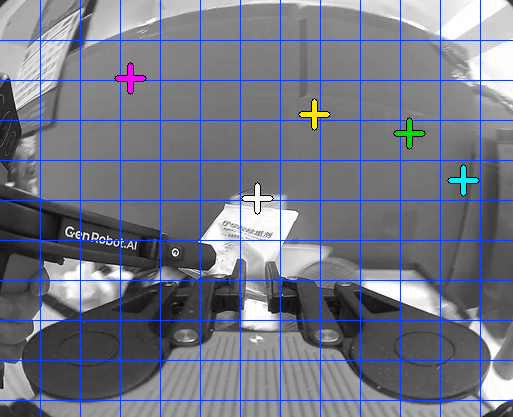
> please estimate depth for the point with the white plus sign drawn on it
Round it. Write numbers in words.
Fourteen inches.
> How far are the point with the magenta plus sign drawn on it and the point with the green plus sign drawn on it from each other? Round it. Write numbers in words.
Nineteen inches.
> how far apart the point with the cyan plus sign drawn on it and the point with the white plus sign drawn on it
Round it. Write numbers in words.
Fourteen inches.
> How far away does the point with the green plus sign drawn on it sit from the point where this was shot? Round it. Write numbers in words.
Twelve inches.
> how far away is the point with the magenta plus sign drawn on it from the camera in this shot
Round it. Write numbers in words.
Thirteen inches.
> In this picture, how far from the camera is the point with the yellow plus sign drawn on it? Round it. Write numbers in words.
Twelve inches.
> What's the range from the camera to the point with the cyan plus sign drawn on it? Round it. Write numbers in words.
Eleven inches.
